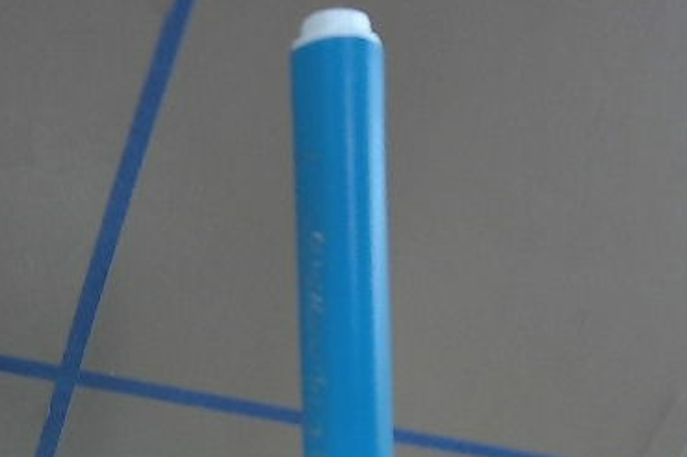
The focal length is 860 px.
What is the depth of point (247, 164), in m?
0.42
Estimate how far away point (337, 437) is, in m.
0.14
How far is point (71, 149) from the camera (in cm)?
39.7
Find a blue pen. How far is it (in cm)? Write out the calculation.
Pixel: (337, 51)
Opposite edges: (304, 388), (391, 386)
Size in pixels = √((391 − 304)² + (388 − 386)²) = 87 px
Physical size ≈ 1.4 cm
Distance = focal length × physical size ÷ size in pixels = 860 × 1.4 ÷ 87 = 13.8 cm
